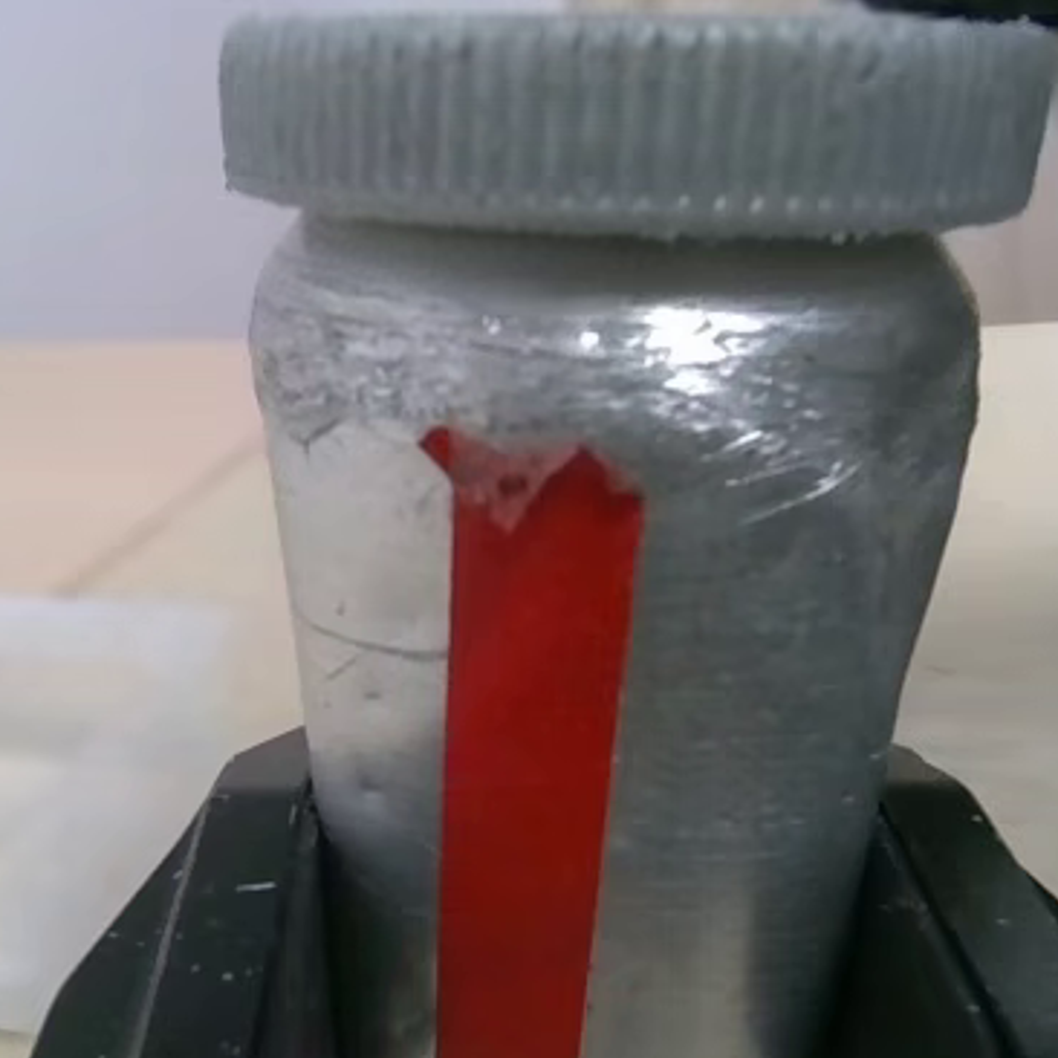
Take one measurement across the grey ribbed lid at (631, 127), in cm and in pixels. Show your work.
Real span ≈ 4.5 cm
Endpoints: (221, 127), (1044, 127)
Span in pixels = 1044 − 221 = 823 px
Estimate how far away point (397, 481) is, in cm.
6.1
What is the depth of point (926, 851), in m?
0.073
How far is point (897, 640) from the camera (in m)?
0.066
